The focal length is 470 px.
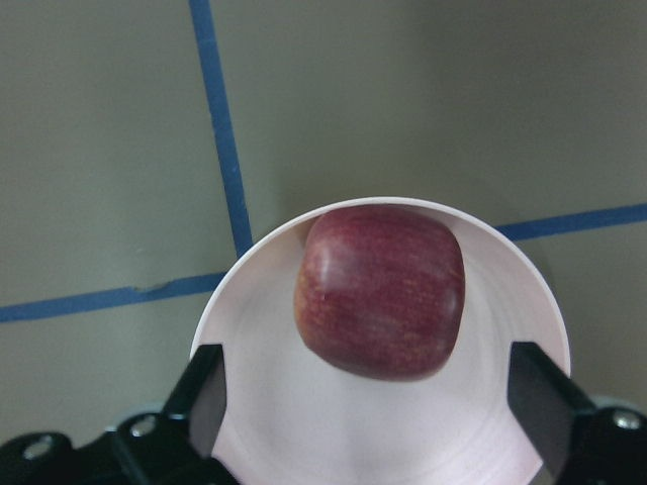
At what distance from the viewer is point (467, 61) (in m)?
0.24

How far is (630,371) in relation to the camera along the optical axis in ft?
0.92

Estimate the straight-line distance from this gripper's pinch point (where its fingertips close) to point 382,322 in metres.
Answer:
0.02

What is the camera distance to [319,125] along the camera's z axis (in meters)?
0.24

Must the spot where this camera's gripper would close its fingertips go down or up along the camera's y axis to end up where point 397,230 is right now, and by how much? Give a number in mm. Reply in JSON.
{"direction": "up", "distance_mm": 43}

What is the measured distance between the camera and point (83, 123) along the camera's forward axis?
0.24 m

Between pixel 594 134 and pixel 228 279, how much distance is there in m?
0.21

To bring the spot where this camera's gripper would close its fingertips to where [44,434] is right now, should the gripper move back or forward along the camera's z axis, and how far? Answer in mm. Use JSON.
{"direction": "back", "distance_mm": 62}

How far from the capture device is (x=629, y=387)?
28.2 cm

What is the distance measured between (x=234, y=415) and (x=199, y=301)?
6.6cm

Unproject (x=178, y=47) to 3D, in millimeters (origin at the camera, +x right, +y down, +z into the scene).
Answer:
(-76, -96, 235)

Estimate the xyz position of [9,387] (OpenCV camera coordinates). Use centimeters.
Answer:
(-18.2, 8.3, 26.6)

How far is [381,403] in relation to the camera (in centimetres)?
27.2

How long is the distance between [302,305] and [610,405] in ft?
0.70

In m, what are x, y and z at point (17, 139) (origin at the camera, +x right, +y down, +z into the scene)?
(-0.160, -0.051, 0.241)

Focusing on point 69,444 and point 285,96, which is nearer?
point 69,444

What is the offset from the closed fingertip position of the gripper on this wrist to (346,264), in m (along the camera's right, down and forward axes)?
(-0.006, -0.030, 0.024)

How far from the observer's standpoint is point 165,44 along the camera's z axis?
0.23m

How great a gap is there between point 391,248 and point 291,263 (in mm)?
78

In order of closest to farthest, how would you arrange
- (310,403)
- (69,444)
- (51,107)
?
(69,444)
(51,107)
(310,403)

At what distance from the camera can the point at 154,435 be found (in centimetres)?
9.7

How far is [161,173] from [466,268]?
0.17 meters

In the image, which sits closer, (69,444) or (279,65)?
(69,444)

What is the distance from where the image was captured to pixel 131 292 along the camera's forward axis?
0.26 metres

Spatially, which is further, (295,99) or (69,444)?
(295,99)

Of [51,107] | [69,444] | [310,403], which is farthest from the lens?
[310,403]
